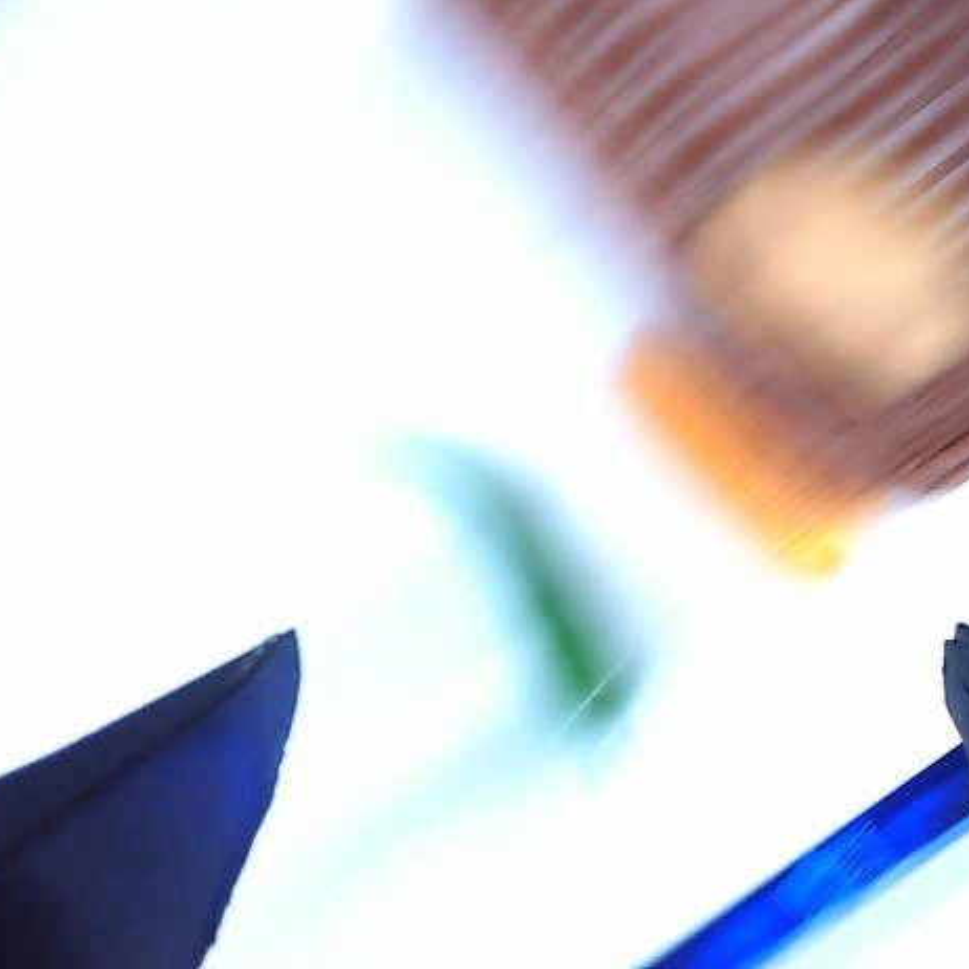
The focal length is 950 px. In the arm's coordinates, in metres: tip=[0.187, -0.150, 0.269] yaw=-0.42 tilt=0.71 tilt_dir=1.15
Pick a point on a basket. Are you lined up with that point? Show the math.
Basket: at (819, 87)
Spot straight below the gripper: (626, 764)
Error right in the image ≈ 0.081 m
Error up in the image ≈ 0.266 m
Image right, in the arm's axes = (cos(yaw), sin(yaw)) = (cos(-0.42), sin(-0.42)) = (0.913, -0.408)
Image up, in the arm's axes = (-sin(yaw), cos(yaw)) = (0.408, 0.913)
Move = error right · image right + error up · image up = 0.081 · (0.913, -0.408) + 0.266 · (0.408, 0.913) = (0.182, 0.210) m
Goal = tip + move = (0.187, -0.150) + (0.182, 0.210) = (0.369, 0.060) m
Distance to move = √(0.182² + 0.210²) = 0.278 m
Lined up (within 0.02 m)? 0.278 ≥ 0.02, so no
